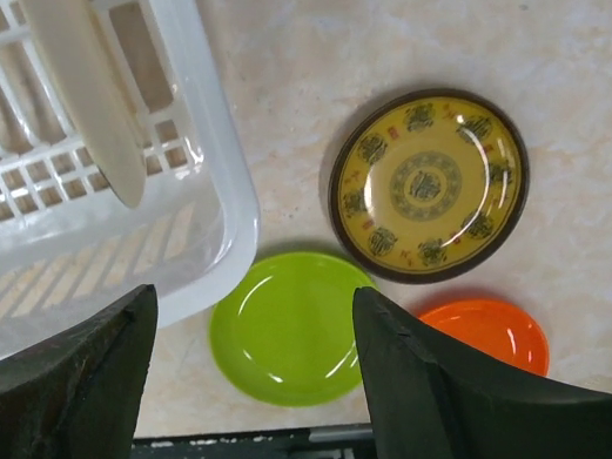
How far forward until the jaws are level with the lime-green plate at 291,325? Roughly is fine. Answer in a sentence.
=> Along where the gripper points, the separation between its tips and the lime-green plate at 291,325 is 110 millimeters.
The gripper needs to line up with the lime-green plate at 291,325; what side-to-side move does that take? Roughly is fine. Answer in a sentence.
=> The lateral move that lines the hand up with the lime-green plate at 291,325 is 25 millimeters to the right.
